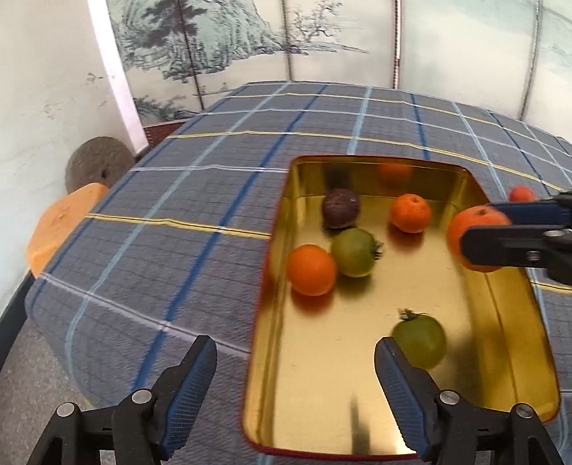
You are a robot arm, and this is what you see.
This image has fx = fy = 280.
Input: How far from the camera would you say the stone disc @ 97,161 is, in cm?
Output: 127.9
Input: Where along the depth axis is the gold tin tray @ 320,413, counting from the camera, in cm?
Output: 14.4
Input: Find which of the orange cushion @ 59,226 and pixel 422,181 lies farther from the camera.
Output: orange cushion @ 59,226
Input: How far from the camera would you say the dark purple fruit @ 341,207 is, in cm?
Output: 24.2
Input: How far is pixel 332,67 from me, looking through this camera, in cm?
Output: 98.0
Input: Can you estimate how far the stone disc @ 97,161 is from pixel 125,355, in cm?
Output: 151.6
